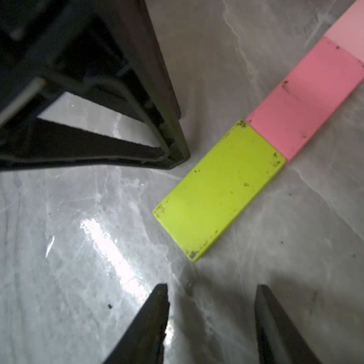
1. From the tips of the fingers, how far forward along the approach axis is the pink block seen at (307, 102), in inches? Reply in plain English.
Ignoring sideways offset, the pink block seen at (307, 102) is ahead of the fingertips along the tool axis by 1.9 inches.
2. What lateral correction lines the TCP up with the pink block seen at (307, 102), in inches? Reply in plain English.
The arm's lateral step to align the jaws with the pink block seen at (307, 102) is 1.8 inches to the right.
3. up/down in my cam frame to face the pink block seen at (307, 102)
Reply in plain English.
To line up on the pink block seen at (307, 102), the camera view shows the gripper should go up.
